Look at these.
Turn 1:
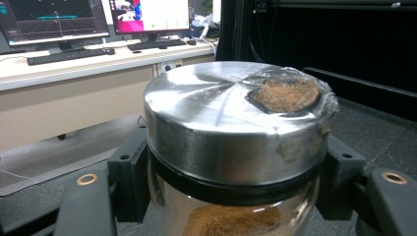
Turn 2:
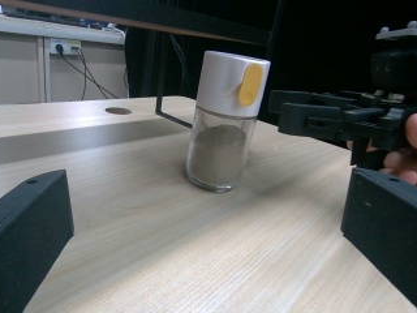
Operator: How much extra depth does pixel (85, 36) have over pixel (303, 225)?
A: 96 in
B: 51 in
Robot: B
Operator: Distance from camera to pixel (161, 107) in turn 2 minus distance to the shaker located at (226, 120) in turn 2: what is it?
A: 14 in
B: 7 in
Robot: A
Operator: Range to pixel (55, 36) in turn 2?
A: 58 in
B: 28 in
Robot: A
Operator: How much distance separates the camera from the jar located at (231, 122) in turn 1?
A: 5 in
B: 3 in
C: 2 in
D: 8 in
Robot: C
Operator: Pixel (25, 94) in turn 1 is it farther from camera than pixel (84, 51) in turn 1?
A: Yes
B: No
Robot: B
